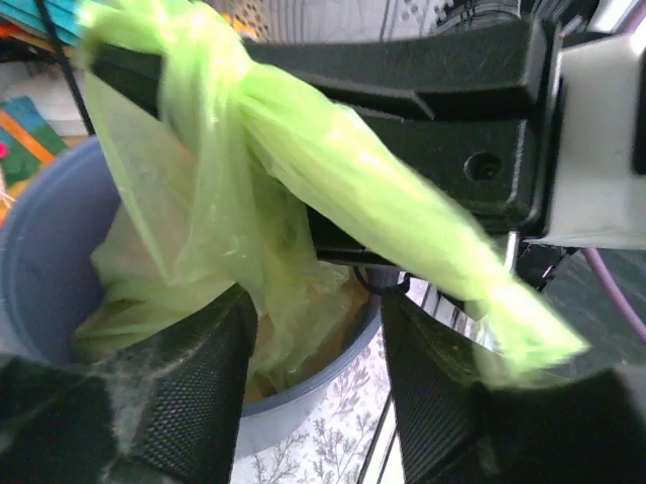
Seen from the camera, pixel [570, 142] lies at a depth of 4 inches.
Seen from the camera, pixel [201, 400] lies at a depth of 3 inches.
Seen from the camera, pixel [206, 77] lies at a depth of 4 inches.
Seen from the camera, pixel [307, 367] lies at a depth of 9 inches.
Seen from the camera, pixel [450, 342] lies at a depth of 4 inches.
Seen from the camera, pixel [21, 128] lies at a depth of 22 inches.
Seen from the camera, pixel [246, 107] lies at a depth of 4 inches.
